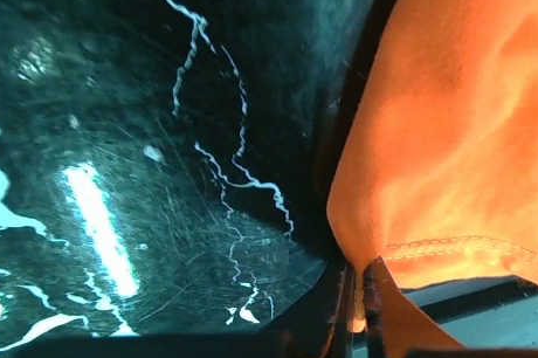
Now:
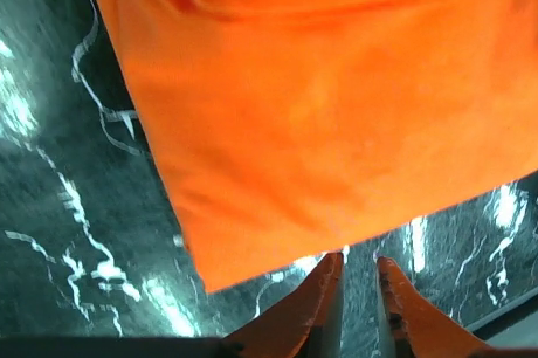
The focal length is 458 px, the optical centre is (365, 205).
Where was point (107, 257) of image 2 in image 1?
out of view
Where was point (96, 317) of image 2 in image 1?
out of view
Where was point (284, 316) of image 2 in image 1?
on the gripper
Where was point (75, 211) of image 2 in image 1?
out of view
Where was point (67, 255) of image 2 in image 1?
out of view
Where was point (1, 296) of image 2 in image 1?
out of view
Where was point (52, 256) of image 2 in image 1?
out of view
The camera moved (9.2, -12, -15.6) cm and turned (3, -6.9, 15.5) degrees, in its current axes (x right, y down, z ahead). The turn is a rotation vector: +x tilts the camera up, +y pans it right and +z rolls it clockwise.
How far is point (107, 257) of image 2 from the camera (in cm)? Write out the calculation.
Match in image 1: out of view, so can't triangulate
Depth ≈ 18.5 cm
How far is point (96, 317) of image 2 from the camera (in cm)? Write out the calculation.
Match in image 1: out of view, so can't triangulate
Depth ≈ 20.0 cm
